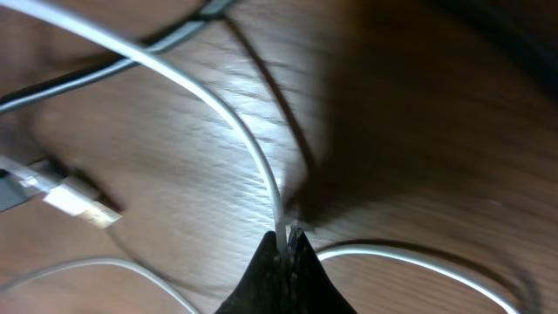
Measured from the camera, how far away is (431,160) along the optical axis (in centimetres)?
7.8

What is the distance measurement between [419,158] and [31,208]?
17.7 cm

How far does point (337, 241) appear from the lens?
10.3cm

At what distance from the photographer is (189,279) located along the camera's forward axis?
14.0 centimetres

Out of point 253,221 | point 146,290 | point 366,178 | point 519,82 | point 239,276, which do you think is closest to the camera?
point 519,82

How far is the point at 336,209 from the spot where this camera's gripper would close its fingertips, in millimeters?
26

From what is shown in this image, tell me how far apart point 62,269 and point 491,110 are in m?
0.222

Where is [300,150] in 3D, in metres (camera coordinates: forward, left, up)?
(0.087, -0.007, 0.002)

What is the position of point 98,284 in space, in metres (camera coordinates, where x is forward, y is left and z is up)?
(0.168, 0.106, -0.077)

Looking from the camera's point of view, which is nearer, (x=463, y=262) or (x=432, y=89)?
(x=432, y=89)

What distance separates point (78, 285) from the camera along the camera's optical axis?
0.574 feet

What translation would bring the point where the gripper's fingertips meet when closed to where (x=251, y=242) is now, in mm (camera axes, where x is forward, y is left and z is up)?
(19, 10, 0)

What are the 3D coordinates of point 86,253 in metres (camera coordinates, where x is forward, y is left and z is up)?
(0.152, 0.103, -0.053)

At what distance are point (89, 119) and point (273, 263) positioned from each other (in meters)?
0.083

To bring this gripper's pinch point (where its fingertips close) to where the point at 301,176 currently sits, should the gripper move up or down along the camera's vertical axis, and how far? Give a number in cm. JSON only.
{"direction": "up", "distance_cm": 2.8}

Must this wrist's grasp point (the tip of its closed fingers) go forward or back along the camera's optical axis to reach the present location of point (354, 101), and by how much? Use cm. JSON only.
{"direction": "back", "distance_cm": 2.0}

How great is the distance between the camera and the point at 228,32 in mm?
74

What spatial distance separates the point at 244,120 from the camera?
8.6 cm

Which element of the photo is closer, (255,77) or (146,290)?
(255,77)

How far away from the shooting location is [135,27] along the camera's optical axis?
0.259ft

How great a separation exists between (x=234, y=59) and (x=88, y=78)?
5.1cm

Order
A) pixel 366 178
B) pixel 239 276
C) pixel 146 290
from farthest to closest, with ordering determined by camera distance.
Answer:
pixel 146 290 > pixel 239 276 > pixel 366 178

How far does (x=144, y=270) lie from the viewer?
146 mm

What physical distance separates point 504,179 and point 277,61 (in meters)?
0.069

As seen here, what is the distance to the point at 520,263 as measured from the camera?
0.089m

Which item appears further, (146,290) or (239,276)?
(146,290)
